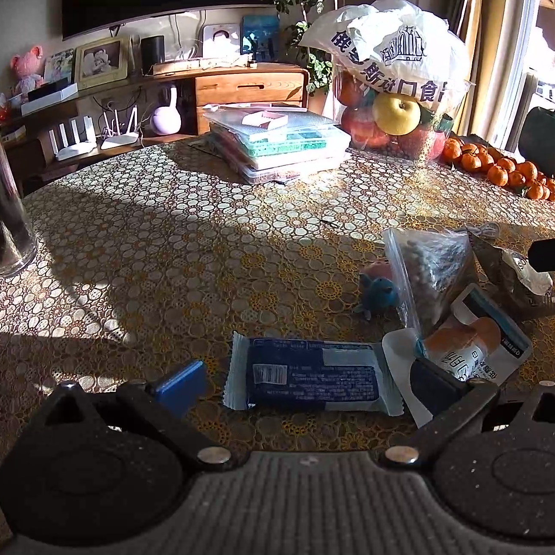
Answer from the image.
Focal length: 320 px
Of the blue wrapped bar at [312, 376] and the patterned tablecloth at [162, 239], which one is farther from the camera?
(A) the blue wrapped bar
(B) the patterned tablecloth
(B)
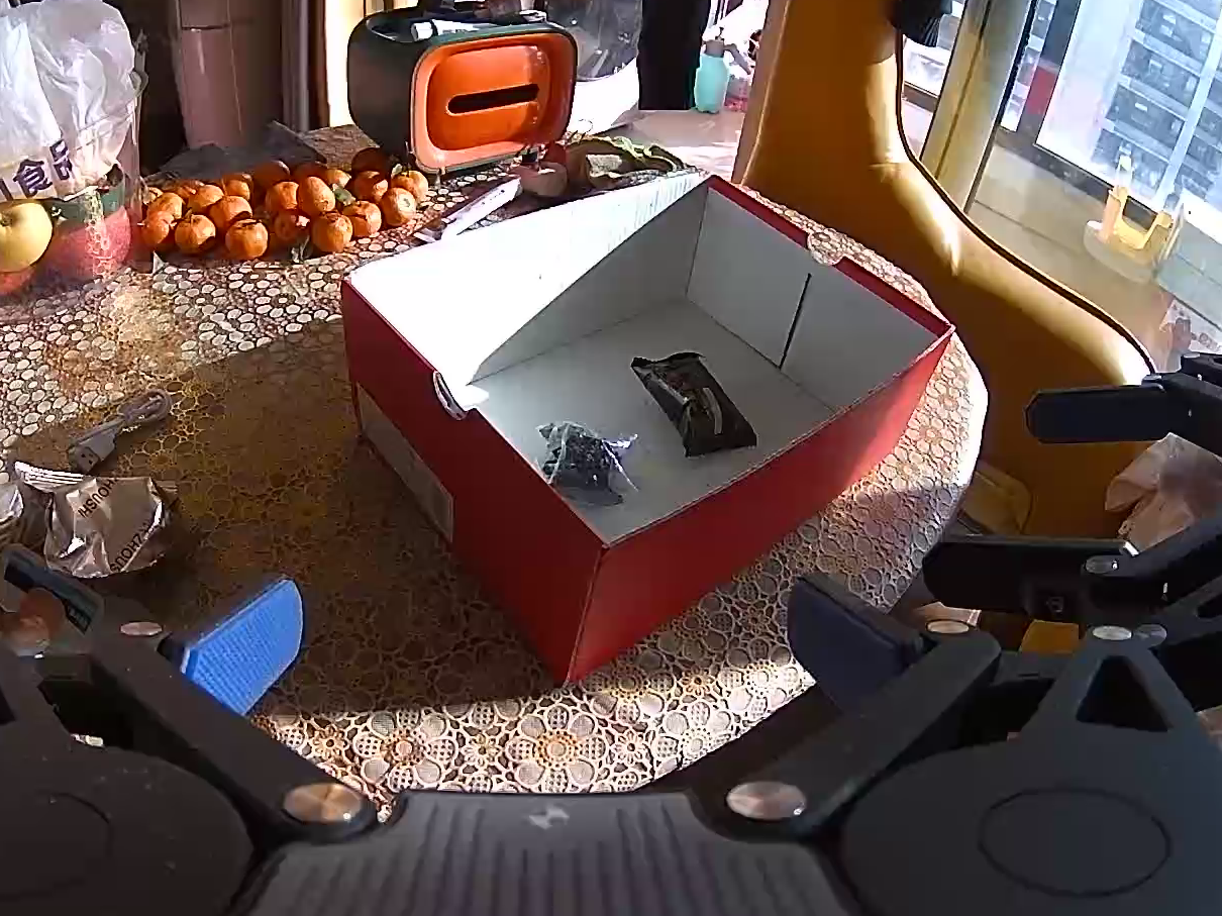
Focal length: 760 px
Of the orange tissue holder at [484, 101] and the dark brown packet at [693, 404], which one is farther from the camera?
(A) the orange tissue holder
(B) the dark brown packet
(A)
